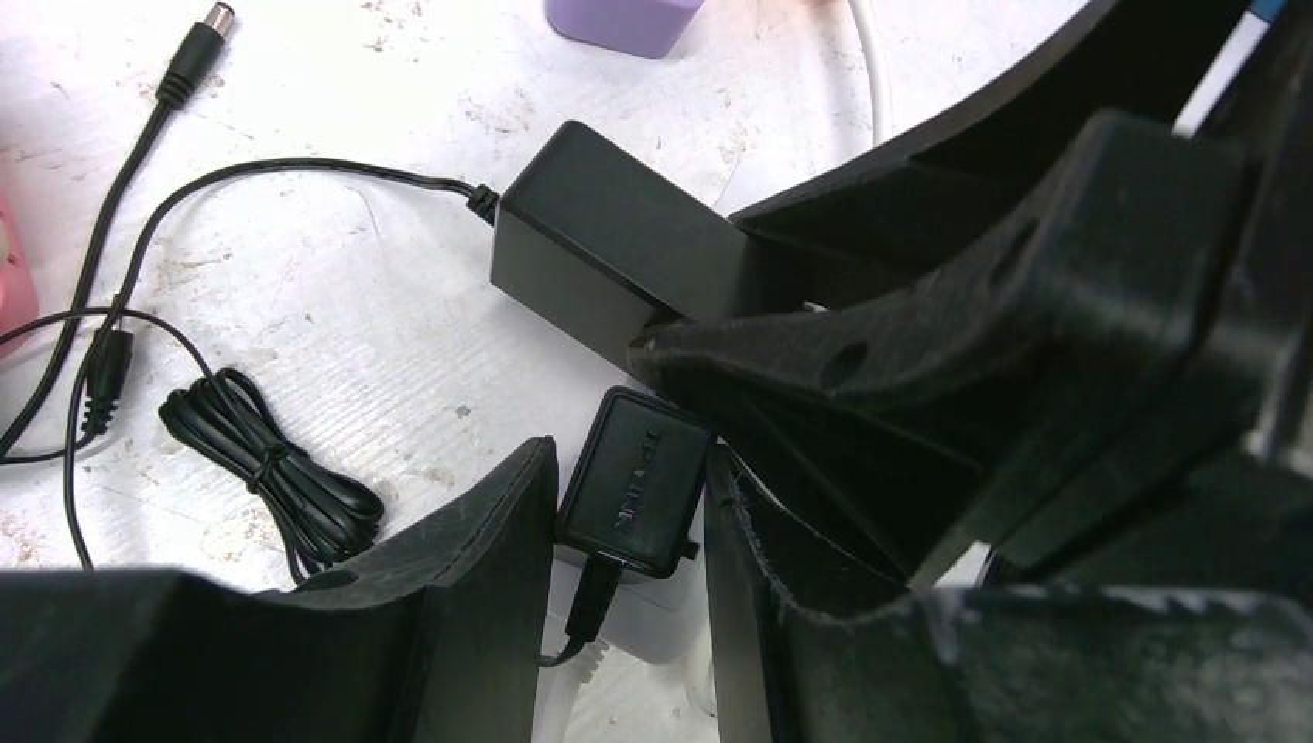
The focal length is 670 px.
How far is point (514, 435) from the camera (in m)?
0.21
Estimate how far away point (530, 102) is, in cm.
23.2
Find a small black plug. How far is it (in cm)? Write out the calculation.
Location: (112, 347)
Opposite edges: (93, 435), (117, 330)
Apparent span = √((117 − 93)² + (435 − 330)²) = 108 px
Real span ≈ 2.7 cm
Depth = focal length × real span / apparent span = 670 × 2.7 / 108 = 16.8 cm
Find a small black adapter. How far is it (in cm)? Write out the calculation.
Location: (640, 472)
Opposite edges: (586, 644), (662, 402)
Apparent span = √((662 − 586)² + (644 − 402)²) = 254 px
Real span ≈ 5.1 cm
Depth = focal length × real span / apparent span = 670 × 5.1 / 254 = 13.5 cm
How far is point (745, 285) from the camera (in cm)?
15.5
